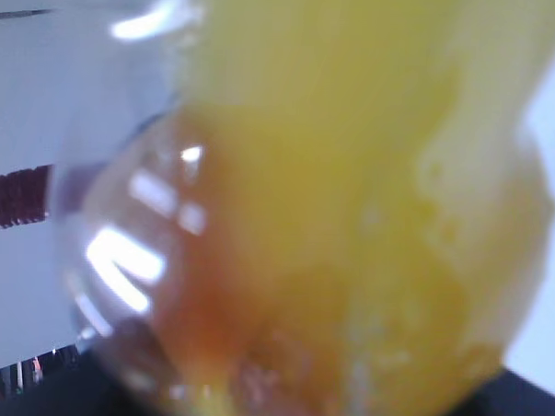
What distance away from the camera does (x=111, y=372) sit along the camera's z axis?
7.7 cm

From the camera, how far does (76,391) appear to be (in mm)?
71

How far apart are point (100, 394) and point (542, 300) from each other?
0.228 m

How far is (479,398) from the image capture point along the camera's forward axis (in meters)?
0.070

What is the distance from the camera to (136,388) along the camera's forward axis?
0.080 meters

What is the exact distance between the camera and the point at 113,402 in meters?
0.070

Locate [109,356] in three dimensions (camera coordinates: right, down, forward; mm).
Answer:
(-30, 27, 82)

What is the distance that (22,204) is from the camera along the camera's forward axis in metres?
0.248

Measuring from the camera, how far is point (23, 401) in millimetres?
68

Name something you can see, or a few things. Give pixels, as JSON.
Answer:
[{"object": "bottle", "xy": [346, 226]}]

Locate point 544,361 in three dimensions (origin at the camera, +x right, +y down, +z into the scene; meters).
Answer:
(0.138, 0.079, 0.238)

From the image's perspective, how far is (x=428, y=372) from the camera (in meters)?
0.083
